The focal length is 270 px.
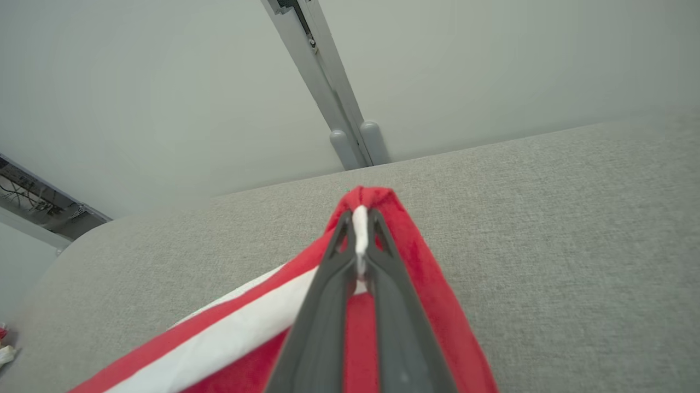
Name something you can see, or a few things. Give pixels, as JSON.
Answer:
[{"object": "garment", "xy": [426, 284]}]

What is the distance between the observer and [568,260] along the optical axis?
0.162 metres

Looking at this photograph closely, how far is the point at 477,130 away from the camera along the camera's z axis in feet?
1.755

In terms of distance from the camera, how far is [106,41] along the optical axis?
0.465 m

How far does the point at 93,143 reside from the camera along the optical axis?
67.3 cm

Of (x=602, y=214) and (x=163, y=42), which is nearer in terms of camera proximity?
(x=602, y=214)

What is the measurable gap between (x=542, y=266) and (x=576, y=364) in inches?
2.13

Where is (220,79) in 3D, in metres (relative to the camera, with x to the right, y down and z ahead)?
(-0.245, -0.218, 0.507)

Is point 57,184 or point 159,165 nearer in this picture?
point 159,165

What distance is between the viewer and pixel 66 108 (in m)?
0.591

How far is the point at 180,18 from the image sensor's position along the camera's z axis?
42.8 cm

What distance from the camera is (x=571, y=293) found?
150 mm

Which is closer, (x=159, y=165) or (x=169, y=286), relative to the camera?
(x=169, y=286)

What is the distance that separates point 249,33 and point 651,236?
534mm

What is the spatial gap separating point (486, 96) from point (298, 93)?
0.346 metres

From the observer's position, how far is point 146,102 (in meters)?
0.562

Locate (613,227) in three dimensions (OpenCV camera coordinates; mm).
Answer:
(167, 21, 165)

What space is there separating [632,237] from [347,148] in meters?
0.495
